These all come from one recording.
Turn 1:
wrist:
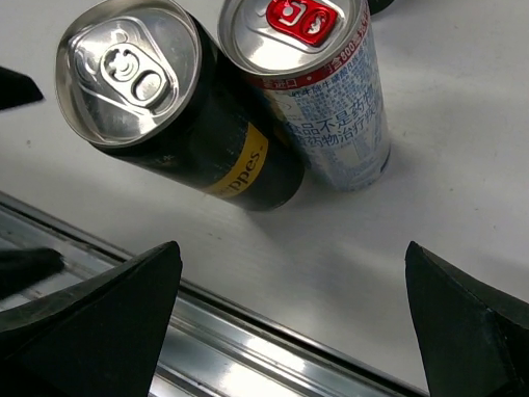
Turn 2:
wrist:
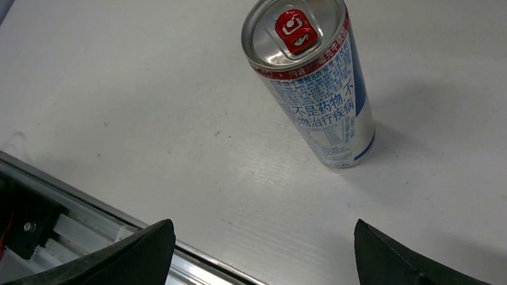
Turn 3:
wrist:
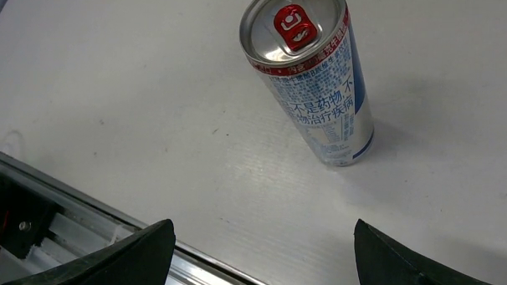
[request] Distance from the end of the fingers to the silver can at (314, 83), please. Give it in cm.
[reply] The silver can at (314, 83) is located 7.4 cm from the end effector's fingertips.
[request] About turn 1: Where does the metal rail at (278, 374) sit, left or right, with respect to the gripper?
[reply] Aligning the TCP with the metal rail at (278, 374) requires a shift to the left.
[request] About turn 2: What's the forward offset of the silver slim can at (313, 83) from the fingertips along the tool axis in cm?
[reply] Counting only the direction the gripper points, the silver slim can at (313, 83) is ahead of the jaw tips by 5.9 cm.
